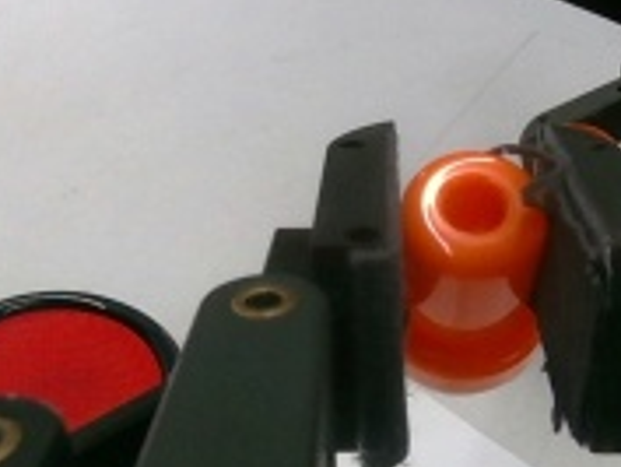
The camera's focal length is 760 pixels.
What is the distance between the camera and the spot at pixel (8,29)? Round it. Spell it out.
thirteen inches

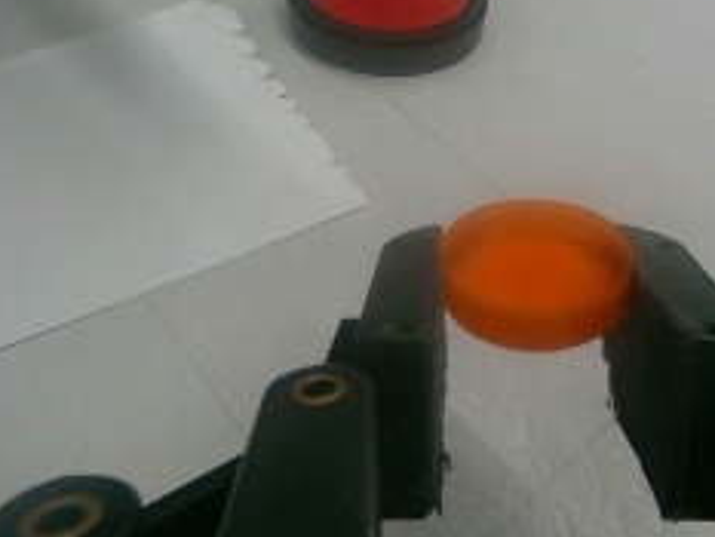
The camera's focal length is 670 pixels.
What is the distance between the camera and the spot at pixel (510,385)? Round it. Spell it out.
six inches

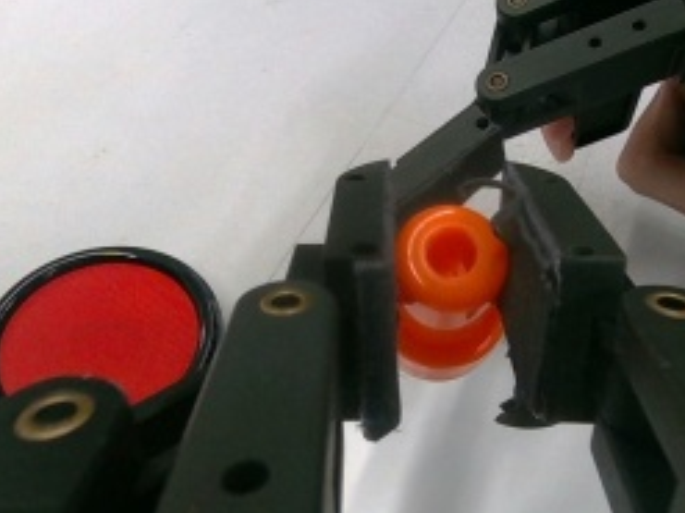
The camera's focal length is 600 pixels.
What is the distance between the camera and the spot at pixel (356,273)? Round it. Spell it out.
three inches

